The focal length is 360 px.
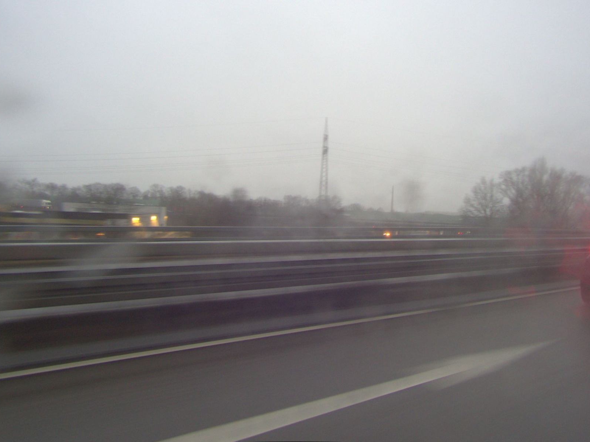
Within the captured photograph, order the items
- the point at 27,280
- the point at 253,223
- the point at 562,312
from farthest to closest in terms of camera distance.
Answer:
the point at 253,223, the point at 562,312, the point at 27,280

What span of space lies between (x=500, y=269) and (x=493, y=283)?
206 centimetres

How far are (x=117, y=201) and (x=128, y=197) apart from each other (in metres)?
1.37

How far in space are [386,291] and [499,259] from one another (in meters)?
4.13

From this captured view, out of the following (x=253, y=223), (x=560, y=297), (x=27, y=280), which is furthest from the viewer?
(x=253, y=223)

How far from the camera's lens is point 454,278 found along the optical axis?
27.5 feet

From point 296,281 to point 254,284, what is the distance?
28.6 inches

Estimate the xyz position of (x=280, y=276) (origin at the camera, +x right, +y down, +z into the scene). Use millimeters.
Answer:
(-246, 874, 5990)

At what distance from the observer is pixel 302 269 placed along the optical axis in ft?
20.3

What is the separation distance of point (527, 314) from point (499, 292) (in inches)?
62.7

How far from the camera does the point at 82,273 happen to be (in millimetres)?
4874

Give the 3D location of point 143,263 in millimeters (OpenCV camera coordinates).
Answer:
(-2321, 630, 5581)

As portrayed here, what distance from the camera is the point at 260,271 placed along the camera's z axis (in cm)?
586

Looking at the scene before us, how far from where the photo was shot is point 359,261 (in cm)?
750

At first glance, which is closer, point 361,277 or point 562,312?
point 562,312

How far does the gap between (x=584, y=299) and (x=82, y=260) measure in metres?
7.50

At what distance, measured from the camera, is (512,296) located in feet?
24.6

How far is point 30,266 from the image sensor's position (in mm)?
4750

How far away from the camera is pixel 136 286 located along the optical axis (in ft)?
16.1

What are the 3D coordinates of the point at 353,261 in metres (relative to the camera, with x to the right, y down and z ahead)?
(1.11, 0.73, 6.82)

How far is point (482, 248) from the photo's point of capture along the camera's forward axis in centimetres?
981

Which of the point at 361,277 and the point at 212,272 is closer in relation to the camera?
the point at 212,272

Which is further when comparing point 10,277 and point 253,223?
point 253,223
